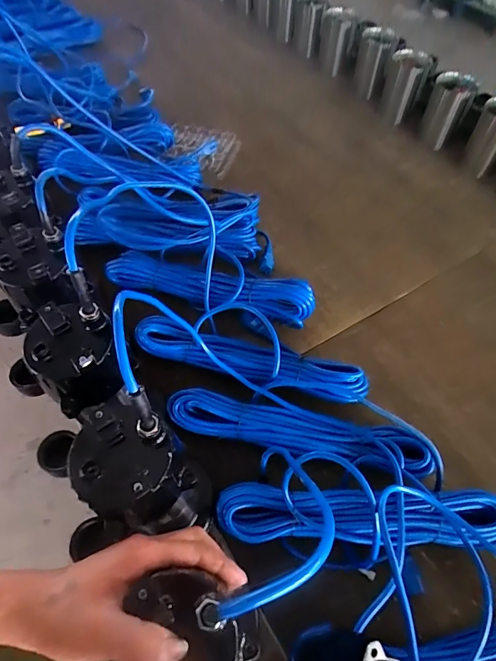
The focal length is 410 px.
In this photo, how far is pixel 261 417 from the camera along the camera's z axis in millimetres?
544

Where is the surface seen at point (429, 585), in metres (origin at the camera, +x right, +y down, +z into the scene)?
(0.219, 0.308, 0.490)

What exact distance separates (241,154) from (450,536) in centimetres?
86.6

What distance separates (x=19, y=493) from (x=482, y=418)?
1.34 meters

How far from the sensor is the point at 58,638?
0.26 metres

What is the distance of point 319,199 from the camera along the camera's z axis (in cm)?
83.3

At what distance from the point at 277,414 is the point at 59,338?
11.42 inches

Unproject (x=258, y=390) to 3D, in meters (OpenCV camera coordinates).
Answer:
(0.014, 0.084, 0.564)

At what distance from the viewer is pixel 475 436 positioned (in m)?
0.59

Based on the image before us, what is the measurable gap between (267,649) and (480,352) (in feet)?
1.74

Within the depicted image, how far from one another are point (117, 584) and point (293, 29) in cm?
159.5

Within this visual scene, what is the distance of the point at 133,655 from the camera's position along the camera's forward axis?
0.25 meters

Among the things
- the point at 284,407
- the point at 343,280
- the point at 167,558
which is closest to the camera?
the point at 167,558

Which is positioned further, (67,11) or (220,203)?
(67,11)

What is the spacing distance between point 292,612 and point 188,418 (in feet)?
0.86

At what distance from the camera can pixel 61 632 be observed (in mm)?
257

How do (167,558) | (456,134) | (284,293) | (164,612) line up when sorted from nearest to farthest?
(164,612) → (167,558) → (284,293) → (456,134)

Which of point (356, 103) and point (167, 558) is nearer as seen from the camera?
point (167, 558)

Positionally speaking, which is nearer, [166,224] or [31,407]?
[166,224]

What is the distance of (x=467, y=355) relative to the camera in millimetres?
669

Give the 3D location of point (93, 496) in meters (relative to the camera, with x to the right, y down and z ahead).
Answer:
(-0.120, 0.129, 0.314)

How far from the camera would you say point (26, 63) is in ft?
2.82

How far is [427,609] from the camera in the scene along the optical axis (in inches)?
18.97
